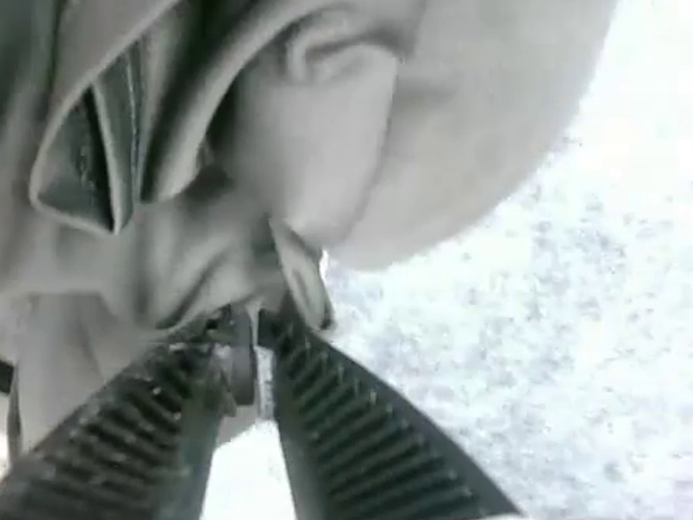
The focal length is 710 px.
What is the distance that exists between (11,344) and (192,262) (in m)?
0.070

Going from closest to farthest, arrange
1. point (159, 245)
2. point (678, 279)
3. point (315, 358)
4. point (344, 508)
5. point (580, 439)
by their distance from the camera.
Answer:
point (344, 508) < point (315, 358) < point (159, 245) < point (678, 279) < point (580, 439)

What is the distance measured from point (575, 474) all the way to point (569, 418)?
0.074 ft

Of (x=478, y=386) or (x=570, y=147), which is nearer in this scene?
(x=570, y=147)

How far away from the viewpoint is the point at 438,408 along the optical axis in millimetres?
206

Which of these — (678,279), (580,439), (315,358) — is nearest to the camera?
(315,358)

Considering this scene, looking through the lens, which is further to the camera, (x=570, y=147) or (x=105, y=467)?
(x=570, y=147)

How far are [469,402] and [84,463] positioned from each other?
0.132 metres

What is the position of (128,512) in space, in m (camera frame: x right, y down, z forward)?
(-0.027, 0.031, 0.087)

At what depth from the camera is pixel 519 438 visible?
0.211m

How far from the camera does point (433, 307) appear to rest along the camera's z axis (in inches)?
7.40

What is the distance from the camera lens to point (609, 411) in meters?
0.205

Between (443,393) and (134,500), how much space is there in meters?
0.126

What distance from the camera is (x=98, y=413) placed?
3.98 inches

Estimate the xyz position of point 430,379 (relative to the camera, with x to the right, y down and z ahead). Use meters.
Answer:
(0.023, 0.033, 0.200)

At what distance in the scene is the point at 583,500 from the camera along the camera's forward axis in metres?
0.223

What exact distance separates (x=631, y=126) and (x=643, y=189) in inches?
0.65

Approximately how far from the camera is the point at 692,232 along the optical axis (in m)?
0.176

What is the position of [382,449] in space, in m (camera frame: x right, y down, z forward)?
(0.005, 0.026, 0.099)

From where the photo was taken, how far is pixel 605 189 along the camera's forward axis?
0.556ft

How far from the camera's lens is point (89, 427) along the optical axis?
0.098 metres

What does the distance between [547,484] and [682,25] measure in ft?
0.446

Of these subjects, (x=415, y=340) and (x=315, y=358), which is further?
(x=415, y=340)
